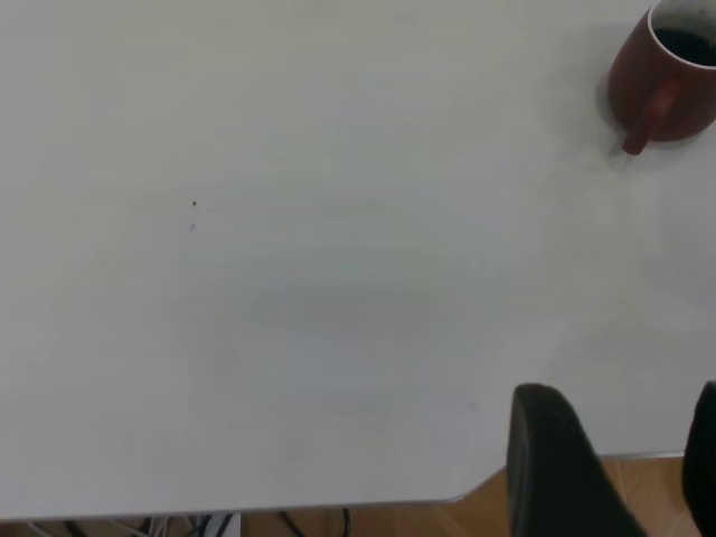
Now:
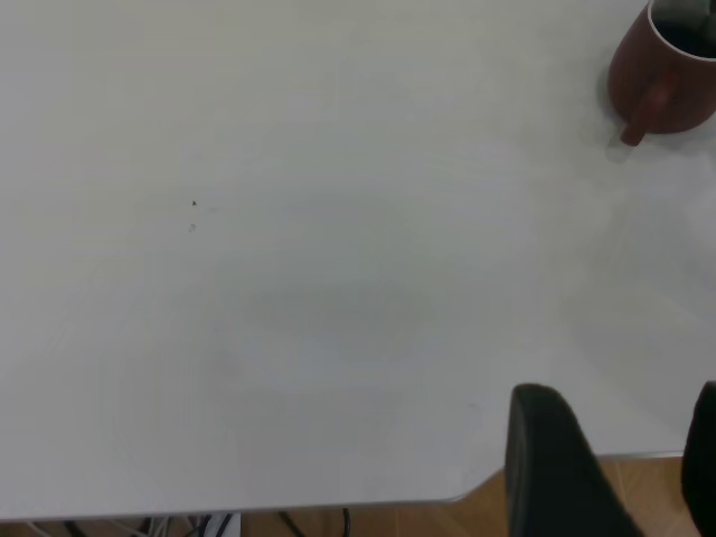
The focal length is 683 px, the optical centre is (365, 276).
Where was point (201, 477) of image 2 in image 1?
[202, 478]
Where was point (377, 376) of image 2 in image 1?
[377, 380]
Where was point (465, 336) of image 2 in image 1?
[465, 340]
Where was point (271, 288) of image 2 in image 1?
[273, 291]
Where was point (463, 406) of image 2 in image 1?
[462, 410]
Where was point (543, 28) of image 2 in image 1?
[545, 35]
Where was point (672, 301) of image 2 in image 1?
[671, 308]
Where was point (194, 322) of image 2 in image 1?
[196, 324]
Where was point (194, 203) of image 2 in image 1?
[193, 203]
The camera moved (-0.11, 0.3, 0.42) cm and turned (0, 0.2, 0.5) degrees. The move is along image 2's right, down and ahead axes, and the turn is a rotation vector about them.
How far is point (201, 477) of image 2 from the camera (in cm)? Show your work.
In image 1: (202, 478)
Lens distortion: small
With the camera's turn undone = (202, 478) rotated by (0, -0.2, -0.5) degrees = (201, 480)
Shift in y = 480 - 477 = 3 px, too small to triangulate
Depth ≈ 45.3 cm
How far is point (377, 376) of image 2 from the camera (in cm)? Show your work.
In image 1: (377, 380)
Lens distortion: small
With the camera's turn undone = (377, 380) rotated by (0, -0.2, -0.5) degrees = (376, 380)
Shift in y = 380 - 376 = 4 px, too small to triangulate
Depth ≈ 48.2 cm
